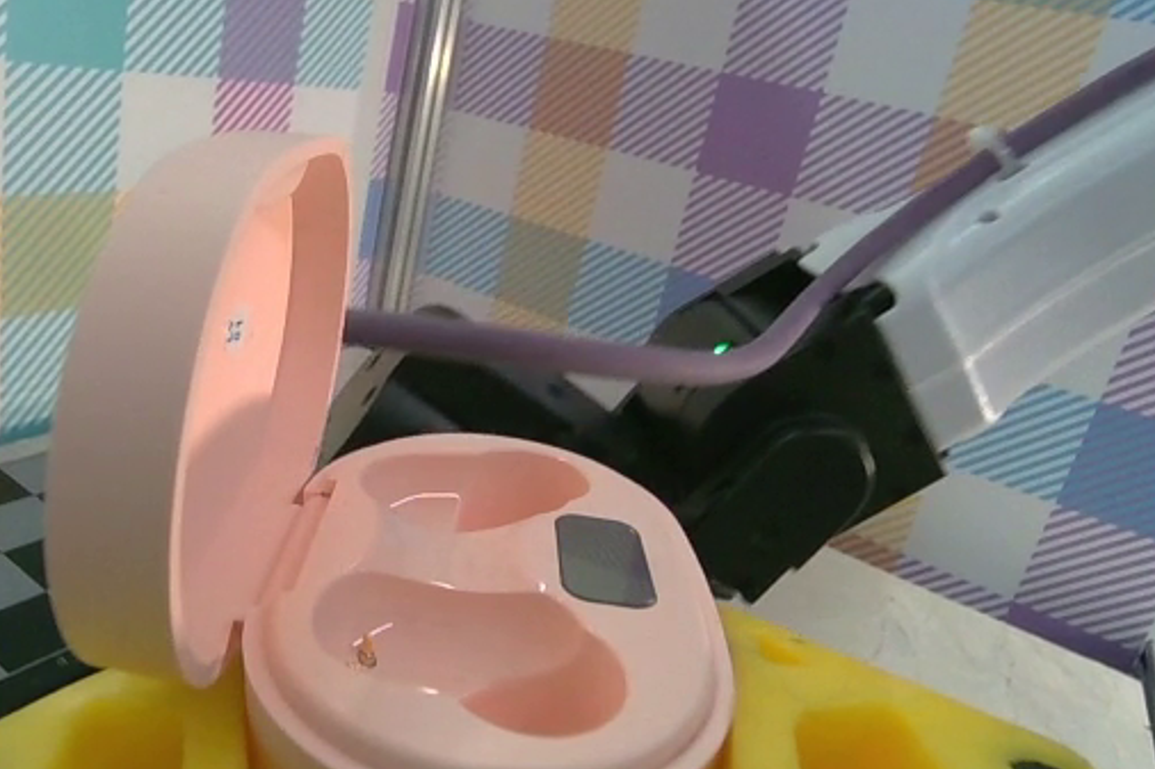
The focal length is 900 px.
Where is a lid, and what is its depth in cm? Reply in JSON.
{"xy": [211, 468], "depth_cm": 8.1}
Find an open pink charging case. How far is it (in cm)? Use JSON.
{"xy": [496, 658], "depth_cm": 7.0}
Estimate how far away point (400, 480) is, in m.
0.096
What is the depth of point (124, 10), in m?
0.625
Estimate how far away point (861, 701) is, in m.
0.068
